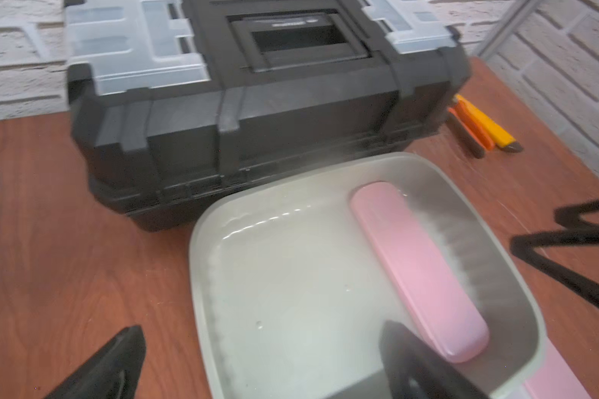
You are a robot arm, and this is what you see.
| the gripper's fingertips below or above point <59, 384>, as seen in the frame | above |
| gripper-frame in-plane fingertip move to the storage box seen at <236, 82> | left 23 mm; up 67 mm |
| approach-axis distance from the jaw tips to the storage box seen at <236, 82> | 153 mm |
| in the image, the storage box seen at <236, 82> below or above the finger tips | above |
